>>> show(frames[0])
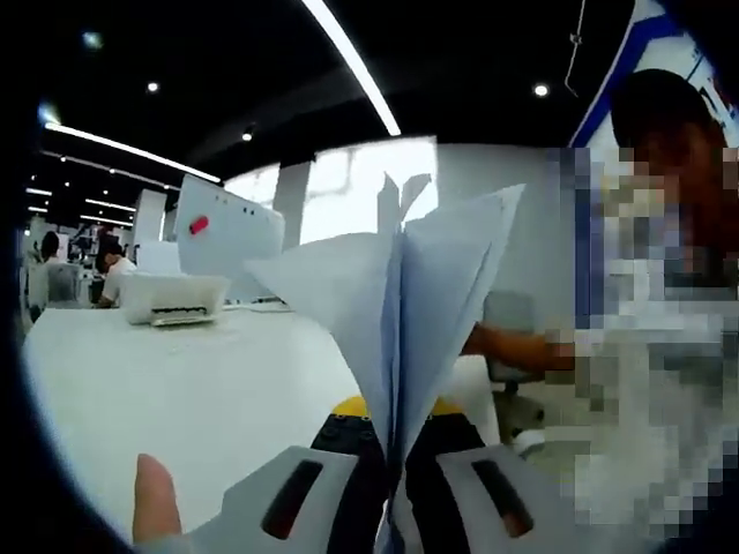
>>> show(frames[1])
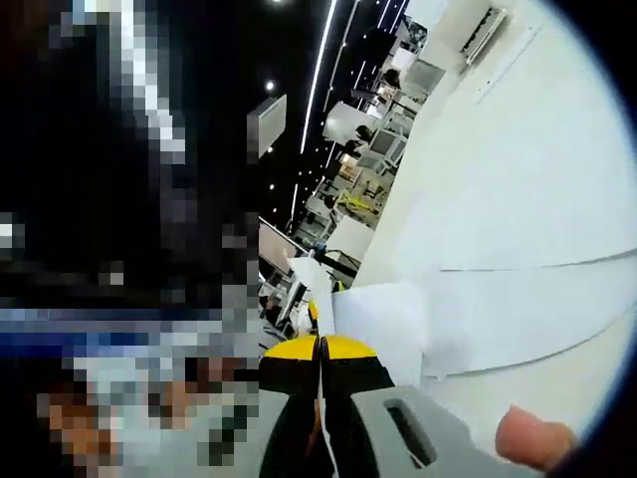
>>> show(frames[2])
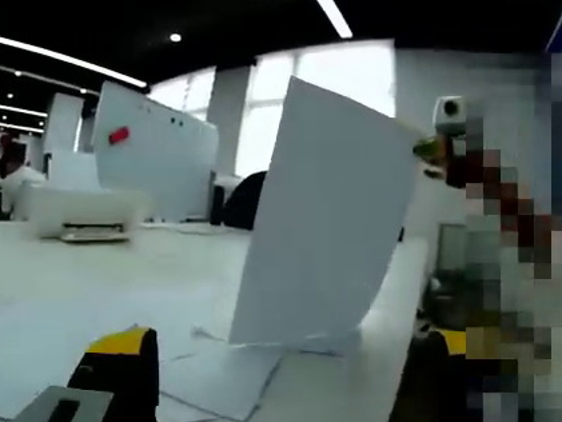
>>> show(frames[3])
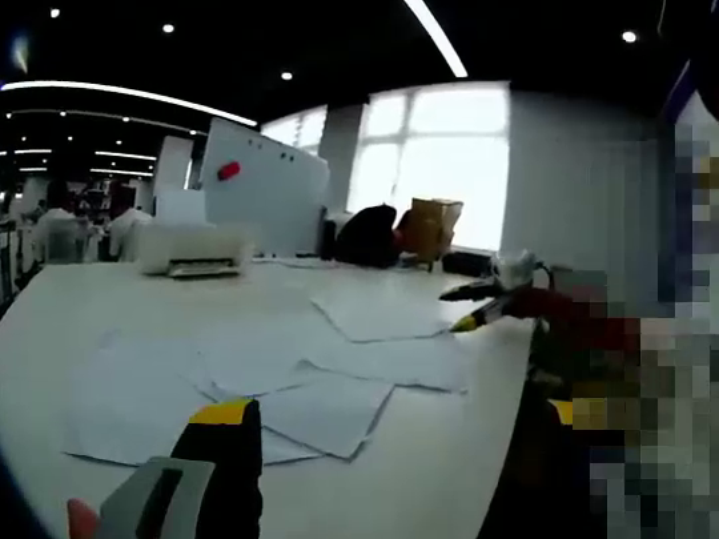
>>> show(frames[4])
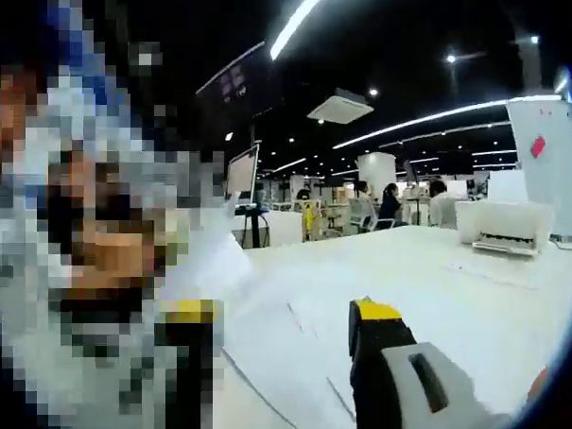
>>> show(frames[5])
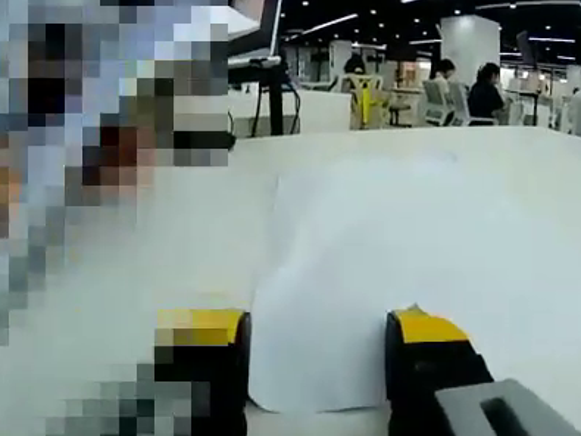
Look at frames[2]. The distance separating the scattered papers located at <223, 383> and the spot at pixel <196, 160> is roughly 5.2 feet.
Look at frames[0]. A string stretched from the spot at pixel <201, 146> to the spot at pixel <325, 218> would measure 8.2 feet.
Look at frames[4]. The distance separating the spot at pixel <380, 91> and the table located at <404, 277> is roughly 11.9 feet.
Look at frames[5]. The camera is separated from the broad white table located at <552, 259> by 0.5 feet.
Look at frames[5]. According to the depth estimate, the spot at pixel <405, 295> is 0.5 feet from the camera.
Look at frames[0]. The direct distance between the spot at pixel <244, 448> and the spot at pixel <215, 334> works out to 1.6 feet.
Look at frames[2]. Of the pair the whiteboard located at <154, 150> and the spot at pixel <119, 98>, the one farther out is the whiteboard located at <154, 150>.
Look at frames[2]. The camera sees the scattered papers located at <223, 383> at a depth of 0.8 feet.
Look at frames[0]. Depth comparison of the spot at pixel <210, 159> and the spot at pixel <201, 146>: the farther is the spot at pixel <210, 159>.
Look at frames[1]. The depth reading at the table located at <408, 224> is 1.3 feet.
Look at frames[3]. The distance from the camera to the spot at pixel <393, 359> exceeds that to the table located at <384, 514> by 0.8 feet.
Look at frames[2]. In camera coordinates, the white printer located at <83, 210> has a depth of 2.3 feet.
